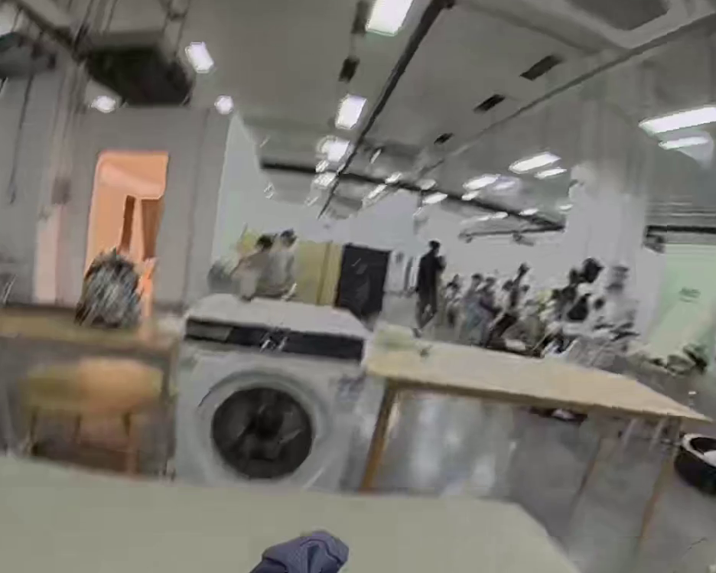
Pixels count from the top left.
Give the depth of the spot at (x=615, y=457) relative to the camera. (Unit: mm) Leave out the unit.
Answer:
3059
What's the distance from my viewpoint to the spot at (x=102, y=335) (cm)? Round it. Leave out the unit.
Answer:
135
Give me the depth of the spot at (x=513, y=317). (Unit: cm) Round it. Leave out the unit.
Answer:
656
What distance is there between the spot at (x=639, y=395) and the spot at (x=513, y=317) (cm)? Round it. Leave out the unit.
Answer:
476
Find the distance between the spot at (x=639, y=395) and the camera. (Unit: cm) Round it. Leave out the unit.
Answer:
190
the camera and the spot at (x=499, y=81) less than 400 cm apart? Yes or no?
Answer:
no
